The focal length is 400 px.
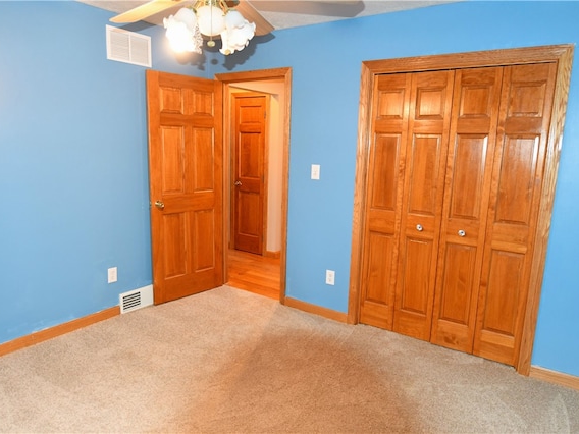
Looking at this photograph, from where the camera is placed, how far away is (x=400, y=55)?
285 cm

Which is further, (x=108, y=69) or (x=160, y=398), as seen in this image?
(x=108, y=69)

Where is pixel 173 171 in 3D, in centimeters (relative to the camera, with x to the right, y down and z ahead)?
(-102, -40, 350)

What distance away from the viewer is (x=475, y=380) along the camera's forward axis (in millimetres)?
2523

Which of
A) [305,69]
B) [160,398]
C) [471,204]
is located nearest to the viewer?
[160,398]

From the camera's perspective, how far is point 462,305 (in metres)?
2.84

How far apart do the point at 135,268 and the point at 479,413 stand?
2.79m

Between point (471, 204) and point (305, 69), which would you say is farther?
point (305, 69)

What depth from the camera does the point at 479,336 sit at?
278cm

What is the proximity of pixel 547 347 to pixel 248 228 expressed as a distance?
3.78 metres

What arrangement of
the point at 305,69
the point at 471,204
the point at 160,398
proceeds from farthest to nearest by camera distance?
1. the point at 305,69
2. the point at 471,204
3. the point at 160,398

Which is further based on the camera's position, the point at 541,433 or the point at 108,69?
the point at 108,69

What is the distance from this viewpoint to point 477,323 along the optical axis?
278cm

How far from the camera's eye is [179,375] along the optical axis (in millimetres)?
2519

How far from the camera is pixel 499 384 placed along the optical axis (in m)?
2.48

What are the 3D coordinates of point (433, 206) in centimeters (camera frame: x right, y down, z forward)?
(105, -8, 287)

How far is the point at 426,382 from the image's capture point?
249 cm

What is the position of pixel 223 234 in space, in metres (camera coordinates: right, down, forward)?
(-0.67, 0.18, 4.04)

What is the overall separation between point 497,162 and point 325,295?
172cm

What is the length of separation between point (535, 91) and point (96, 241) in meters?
3.28

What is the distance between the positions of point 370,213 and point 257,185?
243cm

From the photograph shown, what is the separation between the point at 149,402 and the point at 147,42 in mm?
2699

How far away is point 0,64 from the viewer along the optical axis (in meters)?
2.48
